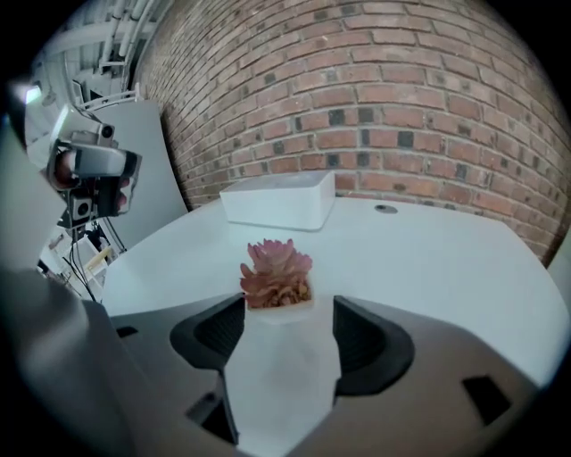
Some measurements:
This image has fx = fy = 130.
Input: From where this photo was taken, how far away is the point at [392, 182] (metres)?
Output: 0.306 m
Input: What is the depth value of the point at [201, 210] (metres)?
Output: 0.533 m
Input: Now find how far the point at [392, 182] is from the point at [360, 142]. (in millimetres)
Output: 139 mm
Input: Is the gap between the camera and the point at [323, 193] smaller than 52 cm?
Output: yes
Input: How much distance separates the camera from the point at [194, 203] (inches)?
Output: 34.9 in
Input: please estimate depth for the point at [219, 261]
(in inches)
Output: 8.9 in
